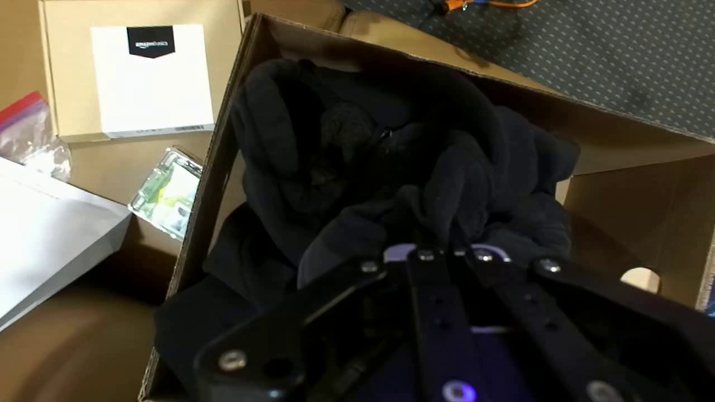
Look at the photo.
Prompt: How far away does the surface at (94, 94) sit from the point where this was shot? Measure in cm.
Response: ~49.5cm

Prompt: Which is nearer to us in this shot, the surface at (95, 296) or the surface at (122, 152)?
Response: The surface at (95, 296)

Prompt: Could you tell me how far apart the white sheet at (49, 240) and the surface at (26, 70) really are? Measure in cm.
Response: ~27.1cm

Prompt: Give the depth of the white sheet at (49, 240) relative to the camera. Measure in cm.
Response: ~41.5cm

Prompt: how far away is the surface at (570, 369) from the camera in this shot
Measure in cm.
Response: ~7.4cm

